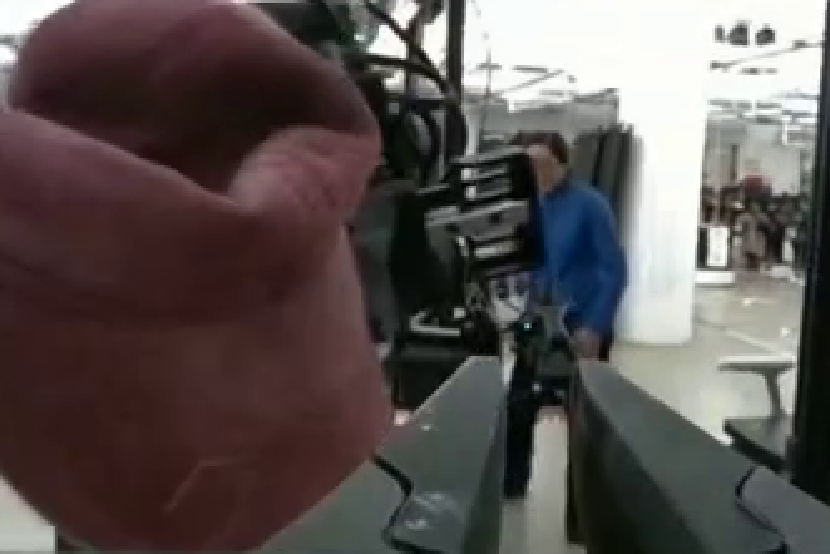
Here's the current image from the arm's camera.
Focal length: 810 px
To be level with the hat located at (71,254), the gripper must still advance 0.098 meters.
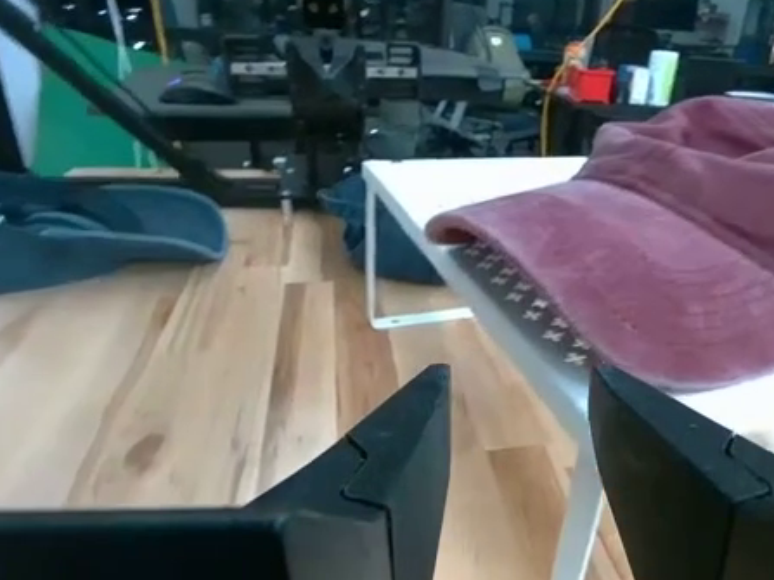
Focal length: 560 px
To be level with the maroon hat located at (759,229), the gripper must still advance 0.104 meters.
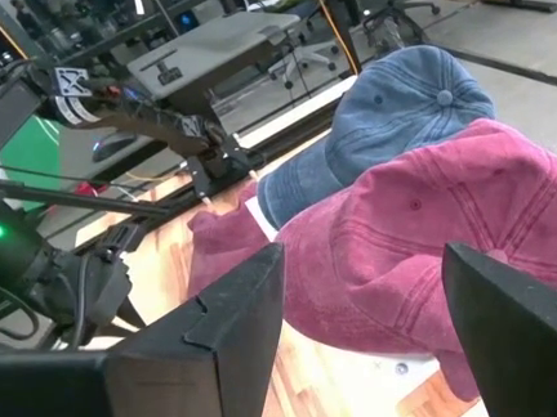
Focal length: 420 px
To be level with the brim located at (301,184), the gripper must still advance 0.302 meters.
